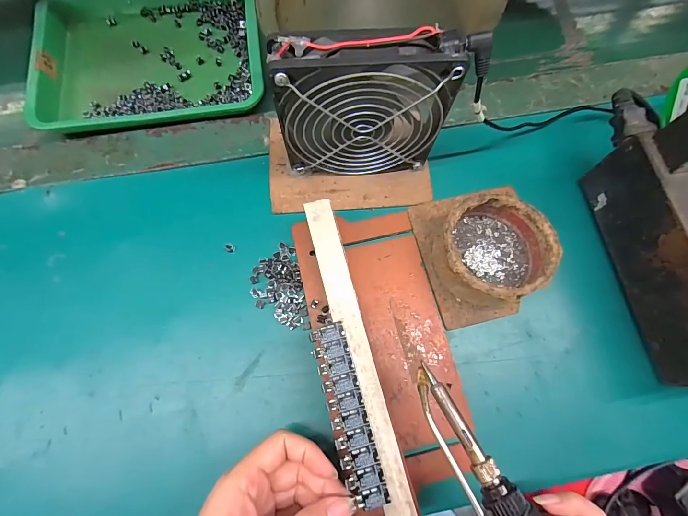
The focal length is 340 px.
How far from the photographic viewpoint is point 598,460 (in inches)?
9.78

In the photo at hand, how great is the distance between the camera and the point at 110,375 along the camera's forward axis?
0.254m

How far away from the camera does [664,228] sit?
23.4 centimetres

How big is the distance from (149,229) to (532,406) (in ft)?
1.114

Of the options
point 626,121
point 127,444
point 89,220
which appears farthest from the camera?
point 89,220

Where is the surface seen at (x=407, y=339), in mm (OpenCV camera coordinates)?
(49, 63, 258)

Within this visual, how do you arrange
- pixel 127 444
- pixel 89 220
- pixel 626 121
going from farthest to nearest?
pixel 89 220 > pixel 626 121 > pixel 127 444

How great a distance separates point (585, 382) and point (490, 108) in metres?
0.260

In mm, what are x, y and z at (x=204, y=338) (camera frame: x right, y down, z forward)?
(-109, 63, 263)

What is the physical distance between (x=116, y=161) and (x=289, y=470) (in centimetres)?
30.1

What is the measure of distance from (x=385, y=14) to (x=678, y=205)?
0.895 feet

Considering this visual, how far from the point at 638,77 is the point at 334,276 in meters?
0.377

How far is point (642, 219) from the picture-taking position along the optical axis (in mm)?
249

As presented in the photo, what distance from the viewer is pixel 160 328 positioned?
0.265 metres

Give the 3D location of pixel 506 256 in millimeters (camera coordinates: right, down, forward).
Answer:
(136, -1, 282)

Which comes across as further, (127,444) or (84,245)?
(84,245)

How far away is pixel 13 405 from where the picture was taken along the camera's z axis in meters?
0.247

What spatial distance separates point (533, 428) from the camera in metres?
0.248

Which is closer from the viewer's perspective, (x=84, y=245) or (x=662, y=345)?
(x=662, y=345)

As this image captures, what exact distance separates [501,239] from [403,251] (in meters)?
0.086

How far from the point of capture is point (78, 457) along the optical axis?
237 millimetres

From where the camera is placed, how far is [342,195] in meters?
0.300
